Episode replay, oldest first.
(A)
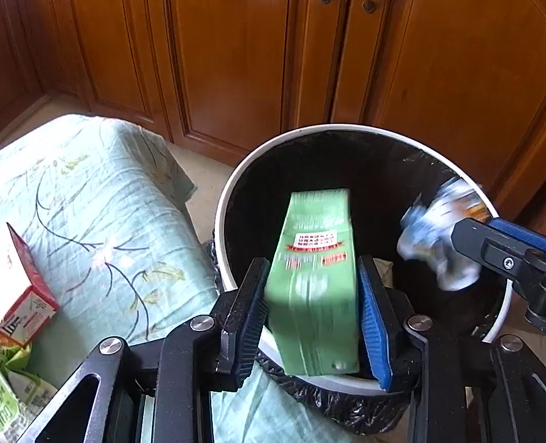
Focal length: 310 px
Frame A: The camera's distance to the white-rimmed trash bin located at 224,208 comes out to 0.184 meters.
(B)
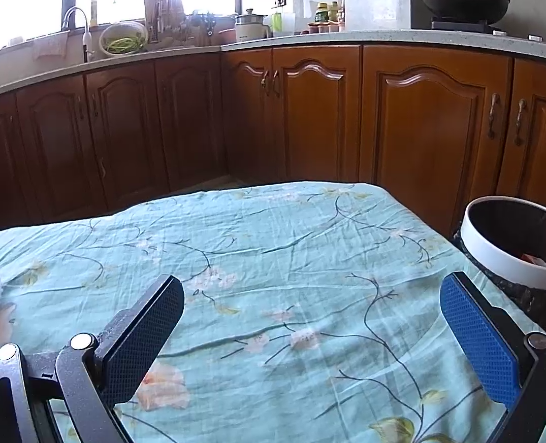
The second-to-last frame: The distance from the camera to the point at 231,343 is 0.078 meters.
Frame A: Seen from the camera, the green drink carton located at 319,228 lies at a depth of 0.131 meters.
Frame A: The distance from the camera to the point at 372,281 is 0.098 meters.
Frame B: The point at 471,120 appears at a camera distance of 0.623 meters.
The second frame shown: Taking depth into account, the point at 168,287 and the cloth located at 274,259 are 0.270 meters apart.
